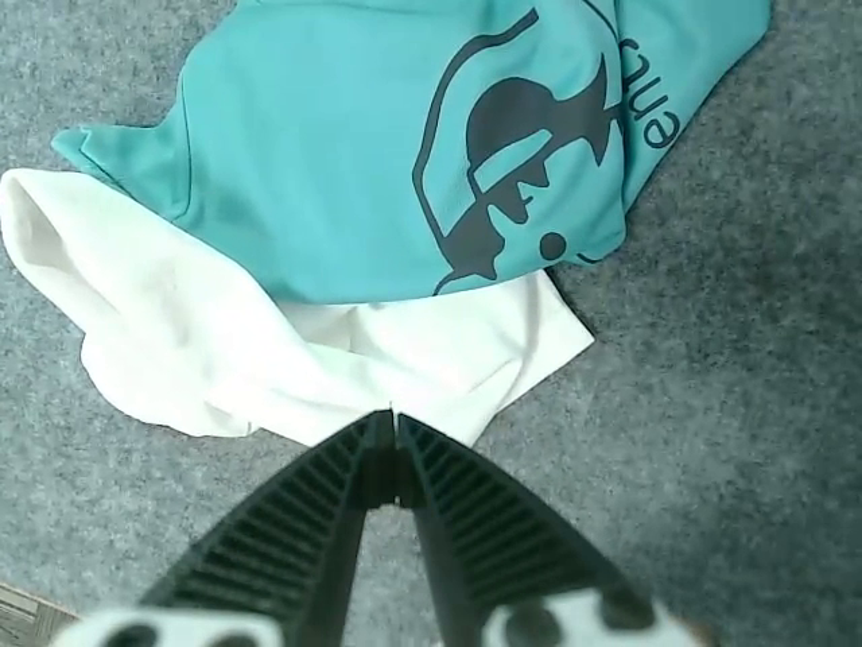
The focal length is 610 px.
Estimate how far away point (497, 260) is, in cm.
21.4
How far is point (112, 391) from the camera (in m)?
0.242
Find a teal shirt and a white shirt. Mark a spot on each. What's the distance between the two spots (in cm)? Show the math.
Teal shirt: at (404, 148), depth ≈ 21.3 cm
White shirt: at (201, 363), depth ≈ 20.6 cm
Difference across the image ≈ 10.1 cm
Depth difference = 21.3 - 20.6 = 0.7 cm
Total distance = √(difference across the image² + depth difference²) = √(10.1² + 0.7²) = 10.1 cm
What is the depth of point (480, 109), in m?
0.207
